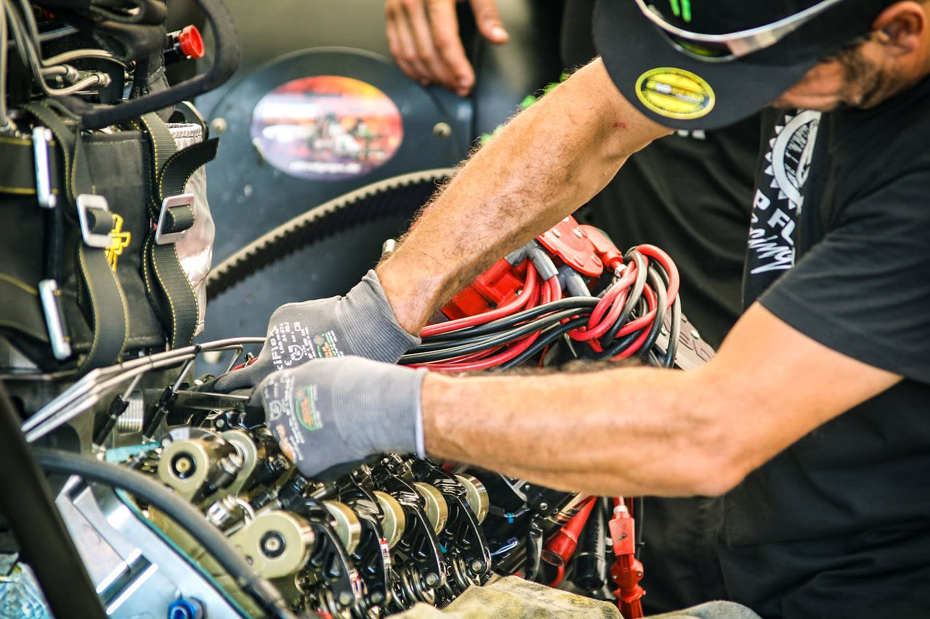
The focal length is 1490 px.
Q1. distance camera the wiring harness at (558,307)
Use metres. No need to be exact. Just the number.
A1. 1.42

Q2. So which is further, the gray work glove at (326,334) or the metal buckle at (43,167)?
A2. gray work glove

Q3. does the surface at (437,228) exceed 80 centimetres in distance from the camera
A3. Yes

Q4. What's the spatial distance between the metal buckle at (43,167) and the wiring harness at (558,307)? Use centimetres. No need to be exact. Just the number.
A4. 50

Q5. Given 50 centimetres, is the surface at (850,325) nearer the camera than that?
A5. No

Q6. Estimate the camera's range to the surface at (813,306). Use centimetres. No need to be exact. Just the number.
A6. 113

